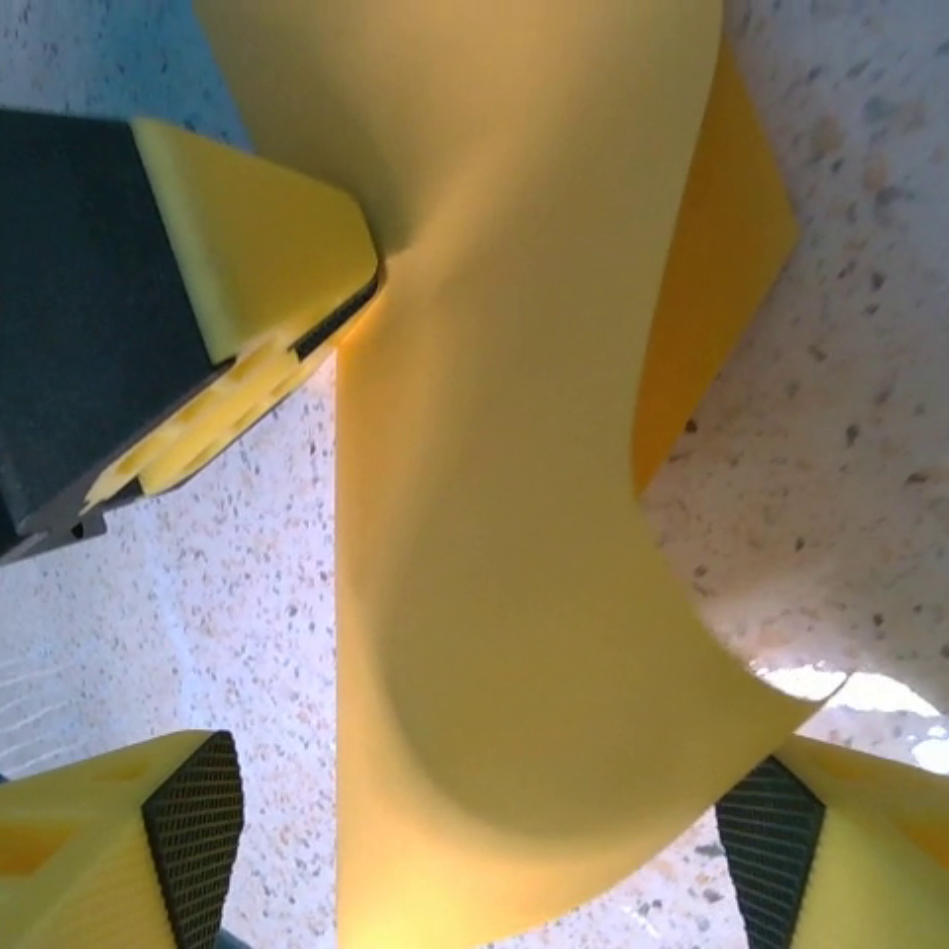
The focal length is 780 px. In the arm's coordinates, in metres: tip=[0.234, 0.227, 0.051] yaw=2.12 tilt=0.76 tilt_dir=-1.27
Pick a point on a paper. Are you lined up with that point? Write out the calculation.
Paper: at (554, 153)
Going straight down, the gripper lands at: (665, 636)
Offset right in the picture ≈ -0.020 m
Offset up in the picture ≈ 0.074 m
Picture right, in the arm's axes = (cos(yaw), sin(yaw)) = (cos(2.12), sin(2.12)) = (-0.522, 0.853)
Picture up, in the arm's axes = (-sin(yaw), cos(yaw)) = (-0.853, -0.522)
Move = offset right × picture right + offset up × picture up = -0.020 × (-0.522, 0.853) + 0.074 × (-0.853, -0.522) = (-0.053, -0.056) m
Goal = tip + move = (0.234, 0.227) + (-0.053, -0.056) = (0.181, 0.171) m
Distance to move = √((-0.053)² + (-0.056)²) = 0.077 m
Lined up (within 0.02 m)? 0.077 ≥ 0.02, so no
